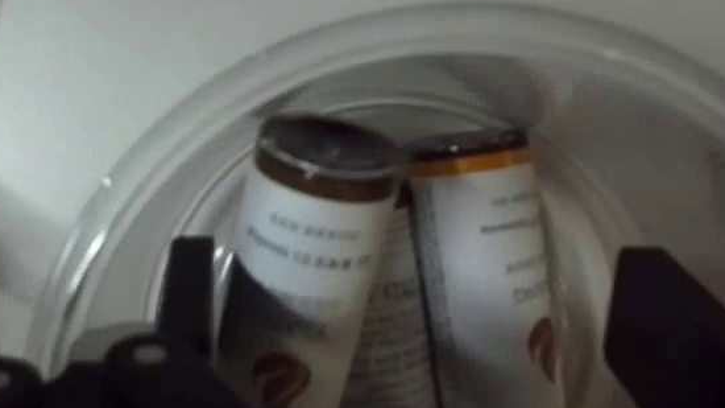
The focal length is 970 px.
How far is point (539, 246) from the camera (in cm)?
18.9
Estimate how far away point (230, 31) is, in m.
0.20
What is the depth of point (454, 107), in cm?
20.0
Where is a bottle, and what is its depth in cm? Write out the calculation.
Pixel: (477, 217)
Edges: (429, 315), (550, 298)
Span in the image = sqrt((550 - 429)^2 + (315 - 298)^2) = 122 px
Actual span: about 2.4 cm
Depth = focal length * actual span / span in the image = 970 * 2.4 / 122 = 19.1 cm
